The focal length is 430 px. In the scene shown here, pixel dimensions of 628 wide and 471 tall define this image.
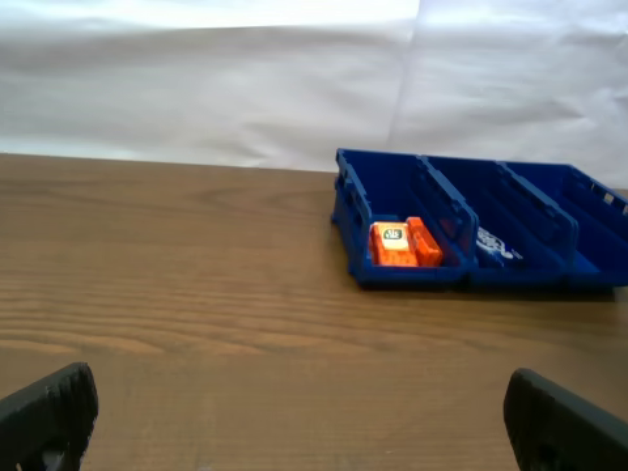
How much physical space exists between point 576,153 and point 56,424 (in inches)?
29.50

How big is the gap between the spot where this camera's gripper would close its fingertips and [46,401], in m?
0.051

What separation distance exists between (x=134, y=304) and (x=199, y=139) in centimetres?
29.4

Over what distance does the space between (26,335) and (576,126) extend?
722 mm

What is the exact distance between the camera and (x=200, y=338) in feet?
1.053

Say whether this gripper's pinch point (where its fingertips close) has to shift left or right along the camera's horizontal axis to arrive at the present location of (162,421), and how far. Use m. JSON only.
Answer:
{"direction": "left", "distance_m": 0.090}

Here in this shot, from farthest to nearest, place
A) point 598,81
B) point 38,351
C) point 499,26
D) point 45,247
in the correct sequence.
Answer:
point 598,81 → point 499,26 → point 45,247 → point 38,351

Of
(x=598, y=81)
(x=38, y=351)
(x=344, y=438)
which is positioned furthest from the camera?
(x=598, y=81)

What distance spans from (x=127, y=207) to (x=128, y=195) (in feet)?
0.087

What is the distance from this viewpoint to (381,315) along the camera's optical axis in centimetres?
37.3

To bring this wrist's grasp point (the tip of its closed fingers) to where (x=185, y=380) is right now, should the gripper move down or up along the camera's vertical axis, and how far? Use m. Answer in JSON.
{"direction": "down", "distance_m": 0.064}

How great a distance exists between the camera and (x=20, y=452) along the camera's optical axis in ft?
0.243

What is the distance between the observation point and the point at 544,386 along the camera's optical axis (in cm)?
8.5

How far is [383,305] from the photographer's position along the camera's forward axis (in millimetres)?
386

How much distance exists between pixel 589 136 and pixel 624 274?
31.6 centimetres

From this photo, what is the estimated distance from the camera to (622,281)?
0.422 metres

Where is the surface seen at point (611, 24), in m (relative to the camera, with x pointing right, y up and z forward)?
(0.385, 0.274, 0.566)

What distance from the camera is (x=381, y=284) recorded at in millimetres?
409

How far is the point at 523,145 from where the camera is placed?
641 mm

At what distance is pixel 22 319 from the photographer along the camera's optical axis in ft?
1.021

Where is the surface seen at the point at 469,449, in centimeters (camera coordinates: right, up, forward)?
(9.9, -13.7, 27.5)

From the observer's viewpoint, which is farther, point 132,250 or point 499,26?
point 499,26

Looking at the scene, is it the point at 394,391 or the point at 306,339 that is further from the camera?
the point at 306,339

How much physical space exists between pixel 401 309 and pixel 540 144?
0.418 meters

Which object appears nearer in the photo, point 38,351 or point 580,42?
point 38,351

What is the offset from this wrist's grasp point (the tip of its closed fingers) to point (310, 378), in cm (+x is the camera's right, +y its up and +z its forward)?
(0.2, -6.7, 20.8)

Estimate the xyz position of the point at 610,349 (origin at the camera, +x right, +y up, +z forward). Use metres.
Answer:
(0.255, -0.099, 0.376)
